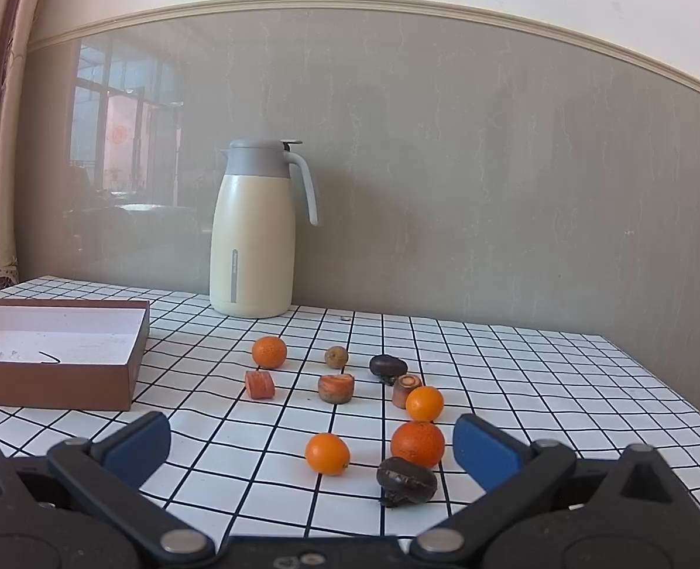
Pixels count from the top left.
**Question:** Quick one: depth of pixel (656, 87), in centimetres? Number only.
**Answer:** 66.9

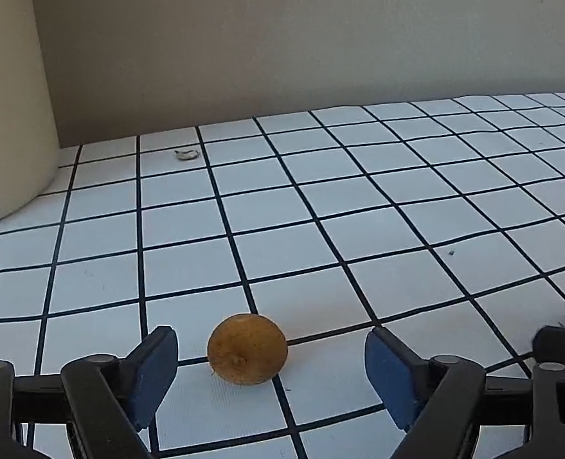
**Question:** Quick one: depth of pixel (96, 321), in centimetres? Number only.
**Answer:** 20.1

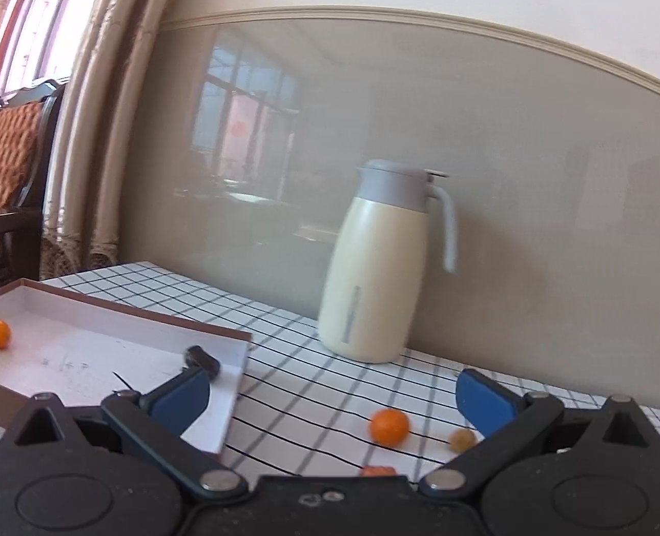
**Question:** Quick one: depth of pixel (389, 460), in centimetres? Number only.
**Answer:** 32.3

